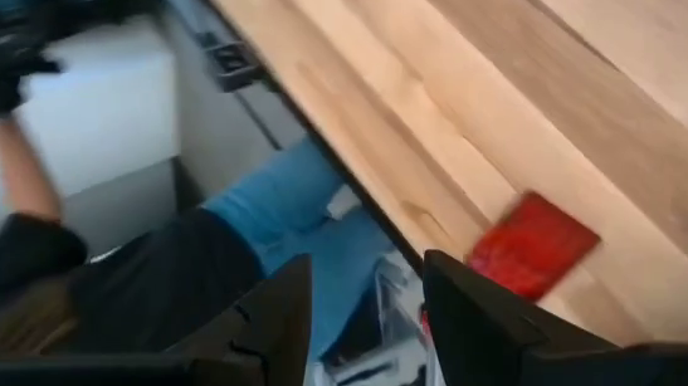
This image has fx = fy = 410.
Is it the point at (389, 201) or the point at (162, 29) that's closer to the camera?
[1] the point at (162, 29)
[2] the point at (389, 201)
[2] the point at (389, 201)

How far is the point at (611, 171) away from the point at (162, 193)?
[1] 774 cm
[2] 402 cm
[2] 402 cm

Give me the range from the camera to the point at (345, 174).
[1] 28 cm
[2] 43 cm
[2] 43 cm

How far would I have to move to get from the point at (389, 201) to the point at (626, 140) in a straight line?
[1] 21 cm
[2] 7 cm
[3] 10 cm
[4] 14 cm
[1] 21 cm

Quick one: the point at (162, 193) nearer the lens than the point at (301, 268)?
[1] No
[2] Yes
[1] No

How far does the camera sit from the point at (611, 171)?
[1] 47 cm
[2] 23 cm
[2] 23 cm

